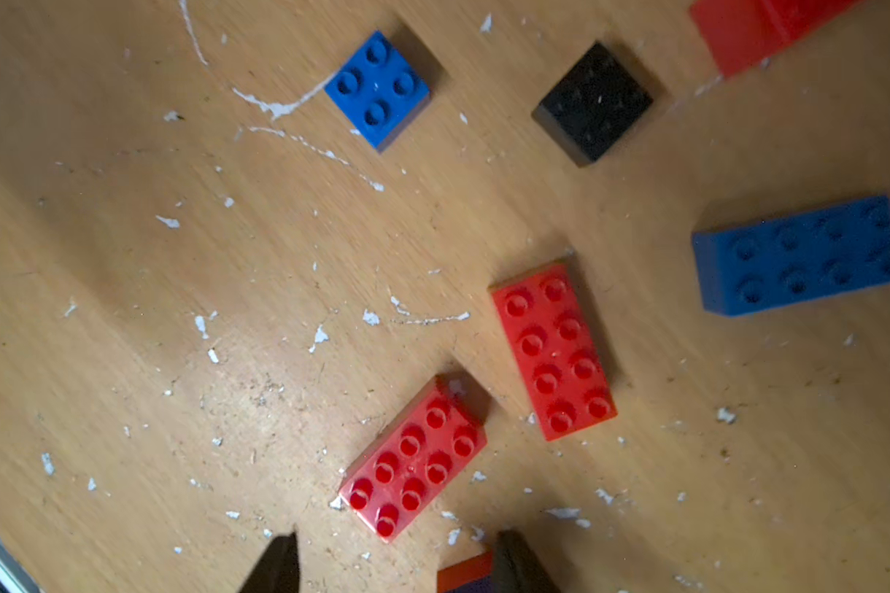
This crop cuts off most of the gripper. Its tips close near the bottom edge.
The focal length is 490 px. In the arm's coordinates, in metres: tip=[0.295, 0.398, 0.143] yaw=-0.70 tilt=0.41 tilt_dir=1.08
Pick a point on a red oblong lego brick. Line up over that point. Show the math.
Red oblong lego brick: at (430, 441)
Where the gripper would land: (411, 379)
Error right in the picture ≈ 0.010 m
Error up in the picture ≈ -0.021 m
Picture right, in the arm's axes = (cos(yaw), sin(yaw)) = (cos(-0.70), sin(-0.70)) = (0.765, -0.644)
Picture up, in the arm's axes = (-sin(yaw), cos(yaw)) = (0.644, 0.765)
Move = error right × picture right + error up × picture up = 0.010 × (0.765, -0.644) + (-0.021) × (0.644, 0.765) = (-0.006, -0.023) m
Goal = tip + move = (0.295, 0.398) + (-0.006, -0.023) = (0.289, 0.375) m
Distance to move = √((-0.006)² + (-0.023)²) = 0.024 m
Already lined up (within 0.02 m)? 0.024 ≥ 0.02, so no
